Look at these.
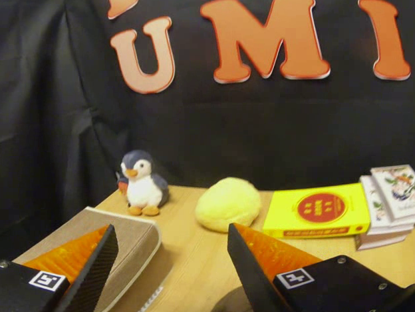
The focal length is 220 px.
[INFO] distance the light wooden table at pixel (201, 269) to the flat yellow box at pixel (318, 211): 31 cm
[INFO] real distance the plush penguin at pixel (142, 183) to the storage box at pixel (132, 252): 36 cm
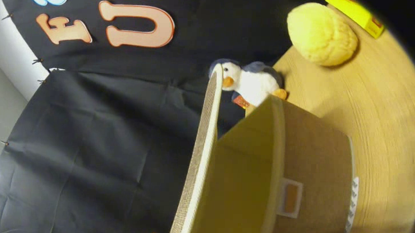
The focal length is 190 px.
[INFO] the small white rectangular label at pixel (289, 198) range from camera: 15 cm
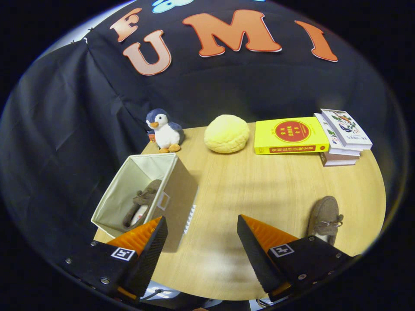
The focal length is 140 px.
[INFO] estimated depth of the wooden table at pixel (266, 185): 39 cm
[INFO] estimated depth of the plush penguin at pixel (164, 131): 58 cm
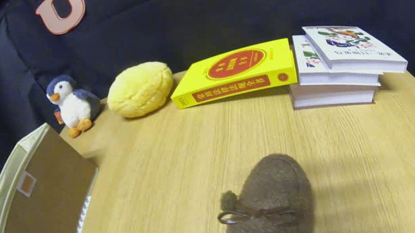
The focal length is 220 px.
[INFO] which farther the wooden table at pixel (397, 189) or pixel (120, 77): Pixel (120, 77)
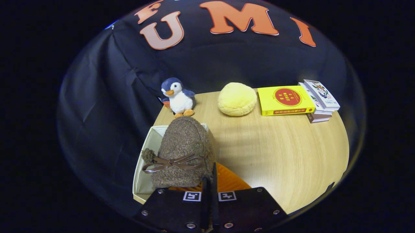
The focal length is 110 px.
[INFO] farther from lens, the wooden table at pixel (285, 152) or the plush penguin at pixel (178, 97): The plush penguin
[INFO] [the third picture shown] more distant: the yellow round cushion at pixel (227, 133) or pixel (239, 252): The yellow round cushion at pixel (227, 133)
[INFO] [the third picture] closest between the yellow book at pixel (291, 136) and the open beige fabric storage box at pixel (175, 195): The open beige fabric storage box
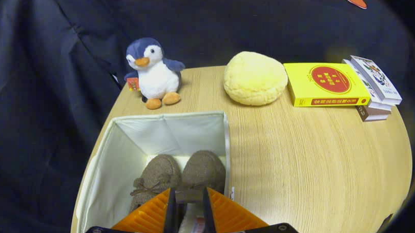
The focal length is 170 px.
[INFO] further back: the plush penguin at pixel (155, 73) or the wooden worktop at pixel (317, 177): The plush penguin
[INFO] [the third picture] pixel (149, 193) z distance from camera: 39 cm
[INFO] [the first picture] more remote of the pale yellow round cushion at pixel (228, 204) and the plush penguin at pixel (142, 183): The plush penguin
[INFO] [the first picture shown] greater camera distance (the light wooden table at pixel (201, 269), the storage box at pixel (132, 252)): The light wooden table
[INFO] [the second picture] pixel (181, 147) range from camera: 94 cm
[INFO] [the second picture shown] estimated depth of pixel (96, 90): 100 cm
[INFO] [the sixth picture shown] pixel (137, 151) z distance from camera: 31 cm
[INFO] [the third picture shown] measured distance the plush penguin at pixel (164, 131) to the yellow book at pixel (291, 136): 50 cm
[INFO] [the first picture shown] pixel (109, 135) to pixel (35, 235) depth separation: 32 cm
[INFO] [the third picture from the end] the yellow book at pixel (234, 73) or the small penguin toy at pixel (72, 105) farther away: The small penguin toy
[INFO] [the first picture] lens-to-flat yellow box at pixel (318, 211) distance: 47 cm
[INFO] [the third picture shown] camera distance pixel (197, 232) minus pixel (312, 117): -10 cm
